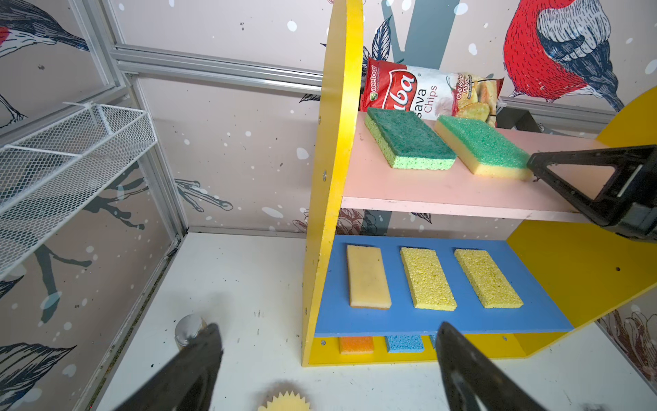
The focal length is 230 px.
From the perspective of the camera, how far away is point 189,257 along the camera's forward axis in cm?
60.1

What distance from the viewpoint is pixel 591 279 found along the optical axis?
41.0 cm

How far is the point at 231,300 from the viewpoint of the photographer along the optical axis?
53.5 centimetres

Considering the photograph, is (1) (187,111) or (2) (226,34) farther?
(1) (187,111)

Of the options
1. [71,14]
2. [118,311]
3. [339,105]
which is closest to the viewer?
[339,105]

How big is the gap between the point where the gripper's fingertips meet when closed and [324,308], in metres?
0.332

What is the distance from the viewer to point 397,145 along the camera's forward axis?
24.4cm

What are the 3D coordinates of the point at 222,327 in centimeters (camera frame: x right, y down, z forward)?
(-22.2, 25.3, 49.2)

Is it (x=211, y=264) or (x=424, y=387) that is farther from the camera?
(x=211, y=264)

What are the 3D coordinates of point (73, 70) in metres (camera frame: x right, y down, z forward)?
(-0.409, -0.195, 0.370)

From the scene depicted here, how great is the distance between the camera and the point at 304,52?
456 mm

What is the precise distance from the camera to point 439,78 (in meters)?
0.404

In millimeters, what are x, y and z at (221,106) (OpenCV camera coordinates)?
(-231, -192, 506)

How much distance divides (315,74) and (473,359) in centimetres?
48.1

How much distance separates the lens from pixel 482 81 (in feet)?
1.350

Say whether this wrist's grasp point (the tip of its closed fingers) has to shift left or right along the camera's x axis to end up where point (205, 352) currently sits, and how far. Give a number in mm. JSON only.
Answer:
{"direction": "left", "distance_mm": 43}

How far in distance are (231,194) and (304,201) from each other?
0.666ft

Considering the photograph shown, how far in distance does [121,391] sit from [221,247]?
1.017ft

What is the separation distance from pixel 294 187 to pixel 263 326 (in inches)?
12.88

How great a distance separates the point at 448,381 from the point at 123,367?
58.1 centimetres

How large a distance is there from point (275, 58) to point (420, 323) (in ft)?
1.760

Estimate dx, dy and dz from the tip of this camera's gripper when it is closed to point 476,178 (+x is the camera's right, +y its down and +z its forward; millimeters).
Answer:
(164, -73, 158)

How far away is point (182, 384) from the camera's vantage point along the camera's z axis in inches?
2.75

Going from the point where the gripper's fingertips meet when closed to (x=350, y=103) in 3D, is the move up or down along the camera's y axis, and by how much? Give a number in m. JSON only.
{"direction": "up", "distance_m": 0.114}

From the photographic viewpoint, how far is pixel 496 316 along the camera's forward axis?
1.407 ft

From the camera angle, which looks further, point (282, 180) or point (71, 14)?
point (282, 180)

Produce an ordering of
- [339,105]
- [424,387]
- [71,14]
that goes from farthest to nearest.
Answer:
[424,387] → [71,14] → [339,105]
